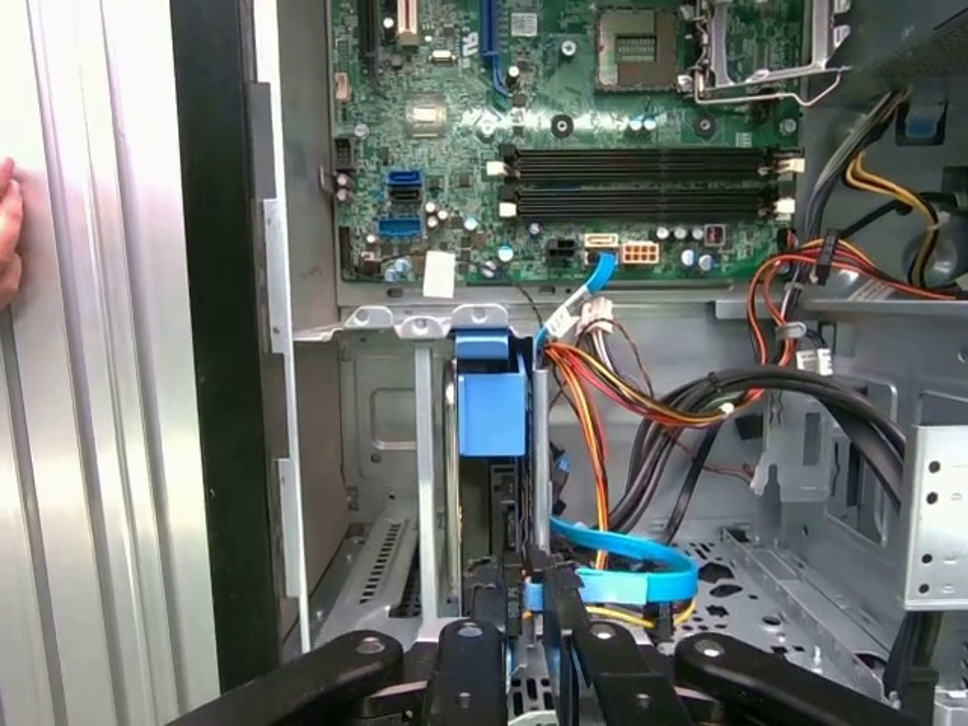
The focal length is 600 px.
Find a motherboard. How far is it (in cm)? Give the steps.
Pixel: (522, 136)
Opposite edges: (335, 142), (796, 142)
Span in the image = 796 - 335 = 461 px
Physical span ~ 25.0 cm
Depth = focal length * physical span / span in the image = 600 * 25.0 / 461 = 32.5 cm
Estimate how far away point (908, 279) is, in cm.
32.6
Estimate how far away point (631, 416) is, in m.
0.352
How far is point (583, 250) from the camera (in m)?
0.330
